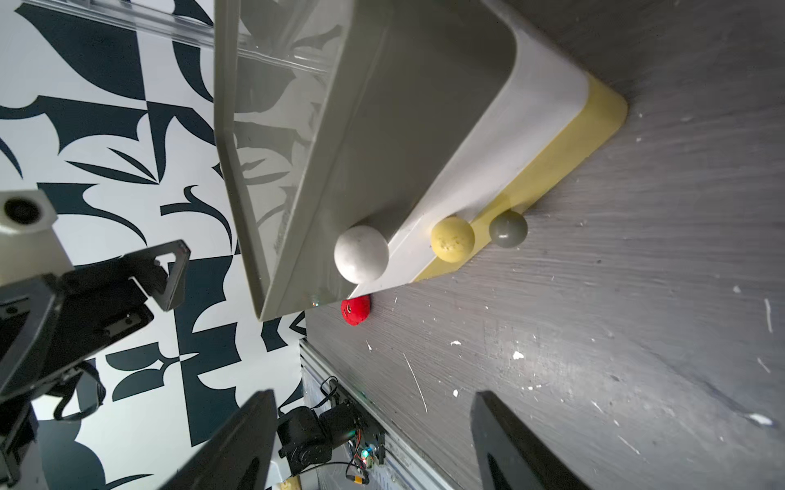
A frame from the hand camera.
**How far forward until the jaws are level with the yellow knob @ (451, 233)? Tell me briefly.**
0.100 meters.

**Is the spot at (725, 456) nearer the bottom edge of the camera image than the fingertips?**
Yes.

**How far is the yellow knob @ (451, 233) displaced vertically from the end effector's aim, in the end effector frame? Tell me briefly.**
About 0.016 meters up.

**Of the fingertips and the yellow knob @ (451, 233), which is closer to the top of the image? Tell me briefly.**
The yellow knob @ (451, 233) is closer to the top edge than the fingertips.

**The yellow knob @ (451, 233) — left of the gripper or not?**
No

